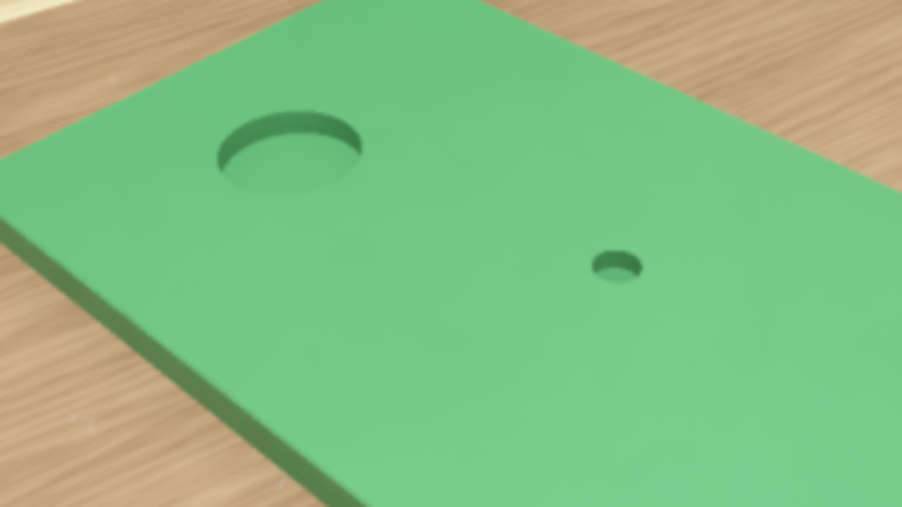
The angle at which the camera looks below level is 40°.
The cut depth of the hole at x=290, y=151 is 0.6 cm.
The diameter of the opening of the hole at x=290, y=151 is 3.0 cm.
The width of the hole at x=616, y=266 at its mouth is 0.9 cm.
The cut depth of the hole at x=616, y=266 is 0.4 cm.
